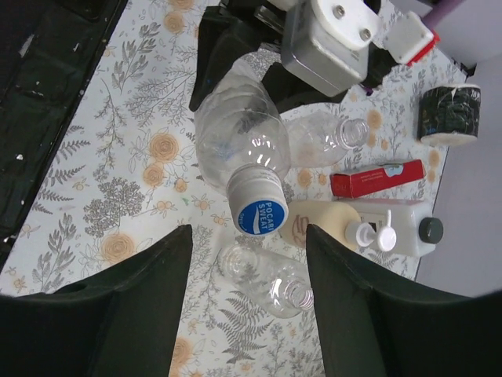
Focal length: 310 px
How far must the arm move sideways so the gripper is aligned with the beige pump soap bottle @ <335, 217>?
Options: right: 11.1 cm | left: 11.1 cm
right: 11.1 cm
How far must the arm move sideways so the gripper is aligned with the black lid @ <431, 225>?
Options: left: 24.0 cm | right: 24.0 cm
right: 24.0 cm
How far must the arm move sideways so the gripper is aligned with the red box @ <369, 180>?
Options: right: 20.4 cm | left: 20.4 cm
right: 20.4 cm
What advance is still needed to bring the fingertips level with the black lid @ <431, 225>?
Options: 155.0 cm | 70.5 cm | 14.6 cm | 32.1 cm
14.6 cm
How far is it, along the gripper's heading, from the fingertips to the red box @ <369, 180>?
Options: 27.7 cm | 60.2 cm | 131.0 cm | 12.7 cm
27.7 cm
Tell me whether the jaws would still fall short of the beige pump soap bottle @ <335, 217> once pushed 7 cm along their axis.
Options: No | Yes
Yes
